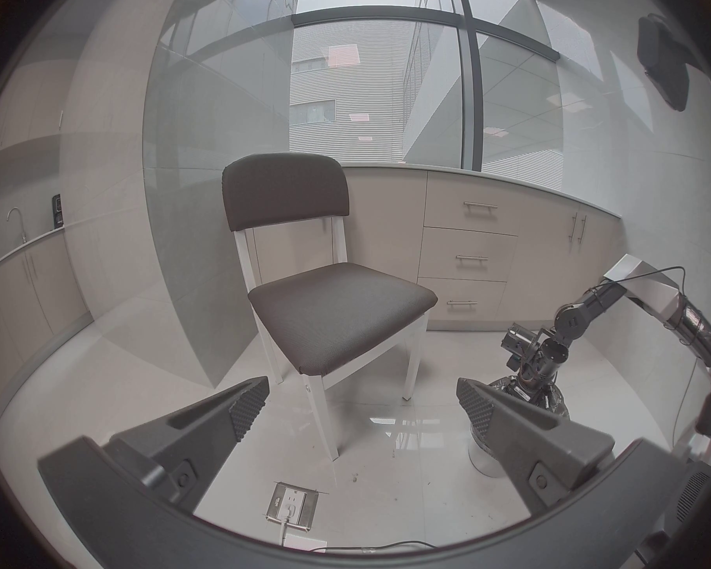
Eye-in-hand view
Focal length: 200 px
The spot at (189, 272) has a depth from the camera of 56.3 cm.
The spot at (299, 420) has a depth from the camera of 59.7 cm.
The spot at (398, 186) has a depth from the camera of 72.8 cm.
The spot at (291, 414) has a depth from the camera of 61.6 cm.
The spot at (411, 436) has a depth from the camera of 54.2 cm.
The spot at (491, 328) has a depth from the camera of 100.6 cm.
